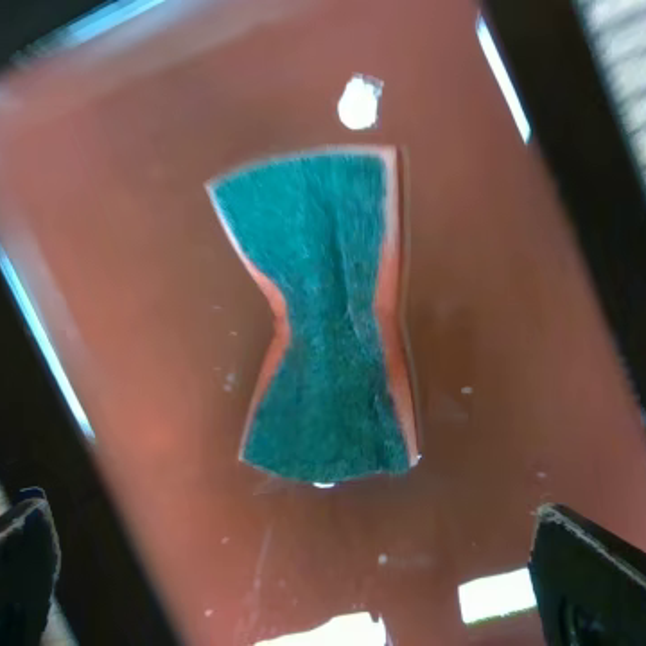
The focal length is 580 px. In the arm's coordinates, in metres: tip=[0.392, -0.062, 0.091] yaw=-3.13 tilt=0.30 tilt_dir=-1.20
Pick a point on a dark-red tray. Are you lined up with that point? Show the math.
Dark-red tray: at (510, 359)
Where the gripper would land: (317, 411)
Gap right in the picture: about 0.057 m
Gap up in the picture: about 0.009 m
Picture right, in the arm's axes = (cos(yaw), sin(yaw)) = (cos(-3.13), sin(-3.13)) = (-1.000, -0.012)
Picture up, in the arm's axes = (-sin(yaw), cos(yaw)) = (0.012, -1.000)
Move = gap right * picture right + gap up * picture up = 0.057 * (-1.000, -0.012) + 0.009 * (0.012, -1.000) = (-0.057, -0.010) m
New position = tip + move = (0.392, -0.062) + (-0.057, -0.010) = (0.335, -0.072) m
Distance to move = sqrt((-0.057)^2 + (-0.010)^2) = 0.058 m
Lined up (within 0.02 m)? 0.058 >= 0.02, so no
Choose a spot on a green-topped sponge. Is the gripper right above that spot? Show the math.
Green-topped sponge: at (325, 323)
Where the gripper would land: (317, 411)
Gap right in the picture: about 0.001 m
Gap up in the picture: about 0.024 m
Picture right, in the arm's axes = (cos(yaw), sin(yaw)) = (cos(-3.13), sin(-3.13)) = (-1.000, -0.012)
Picture up, in the arm's axes = (-sin(yaw), cos(yaw)) = (0.012, -1.000)
Move = gap right * picture right + gap up * picture up = 0.001 * (-1.000, -0.012) + 0.024 * (0.012, -1.000) = (-0.001, -0.024) m
New position = tip + move = (0.392, -0.062) + (-0.001, -0.024) = (0.391, -0.086) m
Distance to move = sqrt((-0.001)^2 + (-0.024)^2) = 0.024 m
Lined up (within 0.02 m)? 0.024 >= 0.02, so no
